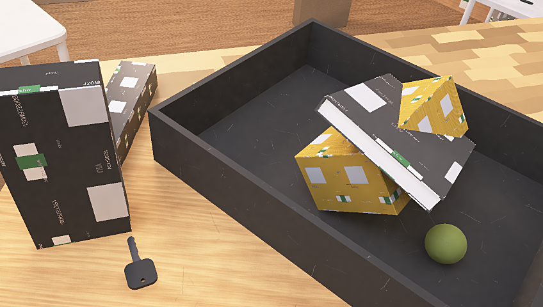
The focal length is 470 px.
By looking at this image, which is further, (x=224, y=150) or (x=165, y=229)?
(x=224, y=150)

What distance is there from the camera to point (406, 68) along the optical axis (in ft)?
1.99

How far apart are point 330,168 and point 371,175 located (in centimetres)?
4.6

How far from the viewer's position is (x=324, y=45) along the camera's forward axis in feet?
2.21

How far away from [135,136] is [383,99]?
299mm

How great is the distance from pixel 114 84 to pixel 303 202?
0.915ft

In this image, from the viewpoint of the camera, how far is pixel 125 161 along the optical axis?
541 millimetres

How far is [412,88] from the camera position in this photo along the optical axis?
52.9 cm

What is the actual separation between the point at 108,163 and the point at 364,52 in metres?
0.38

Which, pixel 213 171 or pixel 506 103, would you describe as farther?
pixel 506 103

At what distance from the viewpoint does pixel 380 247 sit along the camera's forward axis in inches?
18.90

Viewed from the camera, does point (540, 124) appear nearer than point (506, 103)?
Yes

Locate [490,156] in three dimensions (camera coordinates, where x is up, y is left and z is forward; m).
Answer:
(-0.004, -0.278, 0.591)

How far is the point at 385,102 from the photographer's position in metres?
0.47

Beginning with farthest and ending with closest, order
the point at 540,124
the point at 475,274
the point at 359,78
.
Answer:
the point at 359,78 → the point at 540,124 → the point at 475,274

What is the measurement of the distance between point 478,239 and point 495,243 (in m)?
0.02

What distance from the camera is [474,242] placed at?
19.48 inches

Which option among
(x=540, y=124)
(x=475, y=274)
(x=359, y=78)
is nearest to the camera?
(x=475, y=274)

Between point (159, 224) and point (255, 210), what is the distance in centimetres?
10.4

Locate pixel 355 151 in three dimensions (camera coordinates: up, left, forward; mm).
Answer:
(1, -78, 431)

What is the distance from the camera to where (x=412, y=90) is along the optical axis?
52.2 centimetres

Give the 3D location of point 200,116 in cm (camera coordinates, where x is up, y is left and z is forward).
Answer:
(4.5, 8.6, 56.3)

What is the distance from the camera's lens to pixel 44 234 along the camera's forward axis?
43.6cm
